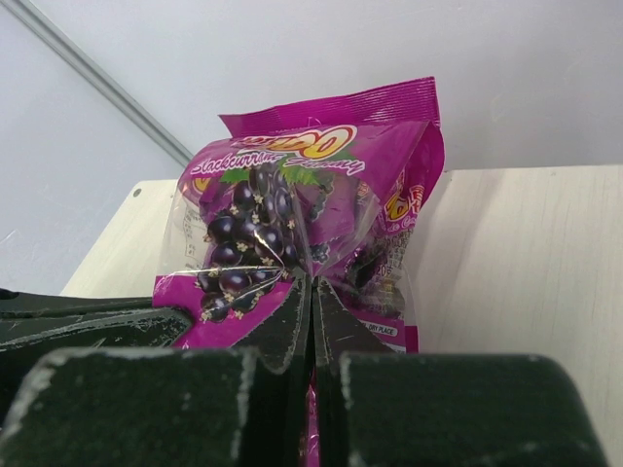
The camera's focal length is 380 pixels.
distance from camera to the spot at (x=349, y=37): 345 millimetres
the spot at (x=72, y=16) vs the spot at (x=34, y=134) farther: the spot at (x=34, y=134)
distance camera to the spot at (x=246, y=50): 436 millimetres
estimated depth of the spot at (x=532, y=190): 212 millimetres
depth order the spot at (x=246, y=74) vs the spot at (x=368, y=73) - farther: the spot at (x=246, y=74)
distance from the spot at (x=72, y=16) to the spot at (x=368, y=73): 498 millimetres
measured distance the spot at (x=246, y=74) to the spot at (x=349, y=37): 178 millimetres
the spot at (x=34, y=134)–the spot at (x=532, y=190) distance: 782 millimetres
